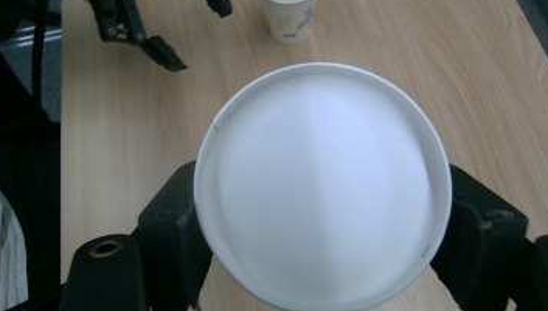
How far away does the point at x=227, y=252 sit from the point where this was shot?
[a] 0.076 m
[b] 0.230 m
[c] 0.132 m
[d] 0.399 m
[a]

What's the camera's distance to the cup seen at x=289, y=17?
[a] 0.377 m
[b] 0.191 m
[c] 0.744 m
[a]

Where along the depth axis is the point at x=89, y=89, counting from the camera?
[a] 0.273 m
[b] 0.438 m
[b]

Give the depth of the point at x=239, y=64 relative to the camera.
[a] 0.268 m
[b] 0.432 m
[b]

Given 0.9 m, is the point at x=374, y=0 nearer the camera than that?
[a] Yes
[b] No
[a]

